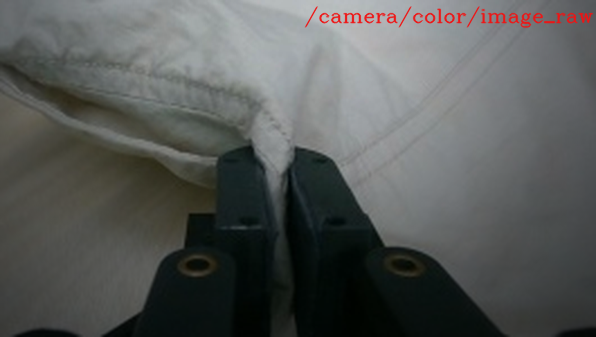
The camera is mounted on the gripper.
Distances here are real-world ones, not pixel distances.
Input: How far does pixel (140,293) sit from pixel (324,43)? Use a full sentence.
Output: The distance separating pixel (324,43) and pixel (140,293) is roughly 106 mm.
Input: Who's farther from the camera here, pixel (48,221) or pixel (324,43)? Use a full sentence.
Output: For pixel (48,221) versus pixel (324,43), the deeper object is pixel (324,43).
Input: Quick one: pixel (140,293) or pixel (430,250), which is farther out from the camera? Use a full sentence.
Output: Comparing pixel (430,250) with pixel (140,293), the object at greater depth is pixel (430,250).
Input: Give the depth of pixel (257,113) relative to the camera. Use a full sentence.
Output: The depth of pixel (257,113) is 110 mm.
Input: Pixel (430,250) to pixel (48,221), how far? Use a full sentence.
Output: The direct distance between pixel (430,250) and pixel (48,221) works out to 108 mm.
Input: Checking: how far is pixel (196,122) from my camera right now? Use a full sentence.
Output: The estimated depth of pixel (196,122) from the camera is 114 mm.
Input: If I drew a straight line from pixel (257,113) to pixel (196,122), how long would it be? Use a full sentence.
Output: The real-world distance between pixel (257,113) and pixel (196,122) is approximately 15 mm.
